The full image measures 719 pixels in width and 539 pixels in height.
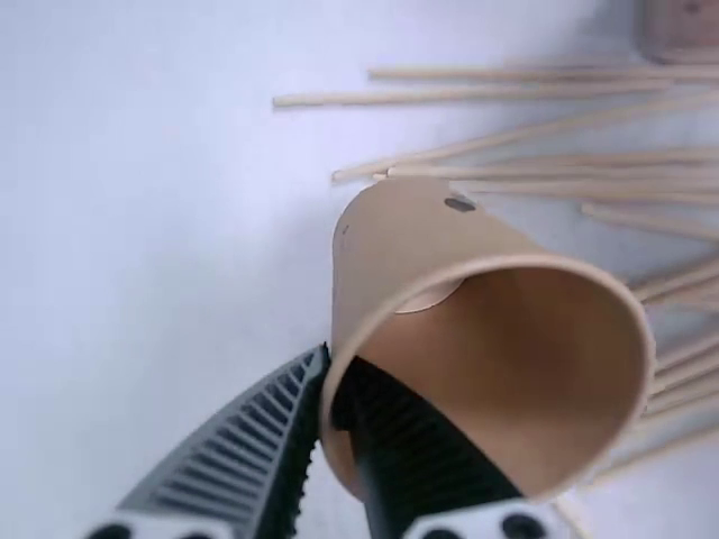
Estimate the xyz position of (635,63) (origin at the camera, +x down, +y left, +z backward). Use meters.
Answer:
(-0.092, -0.123, -0.228)

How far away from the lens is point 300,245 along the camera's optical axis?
266 mm

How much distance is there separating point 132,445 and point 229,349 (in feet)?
0.26

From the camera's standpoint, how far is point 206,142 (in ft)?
0.96

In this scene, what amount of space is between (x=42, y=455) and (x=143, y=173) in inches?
6.90

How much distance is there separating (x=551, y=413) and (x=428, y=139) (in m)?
0.15

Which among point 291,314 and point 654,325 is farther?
point 291,314

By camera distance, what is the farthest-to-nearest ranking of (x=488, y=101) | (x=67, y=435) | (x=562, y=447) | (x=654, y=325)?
(x=67, y=435) → (x=488, y=101) → (x=654, y=325) → (x=562, y=447)

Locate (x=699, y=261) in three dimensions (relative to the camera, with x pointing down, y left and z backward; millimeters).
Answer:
(-3, -140, -210)

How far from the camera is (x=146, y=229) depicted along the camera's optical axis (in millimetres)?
297

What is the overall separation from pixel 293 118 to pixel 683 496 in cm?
25.1

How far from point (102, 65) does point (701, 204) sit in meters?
0.34

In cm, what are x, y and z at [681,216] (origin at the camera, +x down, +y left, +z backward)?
(-2.2, -13.5, -21.4)

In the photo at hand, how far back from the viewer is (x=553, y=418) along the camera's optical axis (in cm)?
14.6

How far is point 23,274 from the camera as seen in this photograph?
1.056 ft

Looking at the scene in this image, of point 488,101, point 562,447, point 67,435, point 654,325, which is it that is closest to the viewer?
point 562,447

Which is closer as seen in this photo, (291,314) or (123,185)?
(291,314)

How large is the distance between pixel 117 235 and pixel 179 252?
46 mm

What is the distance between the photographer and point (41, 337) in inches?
12.18

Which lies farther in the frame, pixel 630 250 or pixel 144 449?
pixel 144 449

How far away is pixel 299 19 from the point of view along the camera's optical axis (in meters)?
0.29

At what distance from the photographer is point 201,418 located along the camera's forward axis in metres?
0.27

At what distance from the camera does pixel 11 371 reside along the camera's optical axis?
0.31 meters
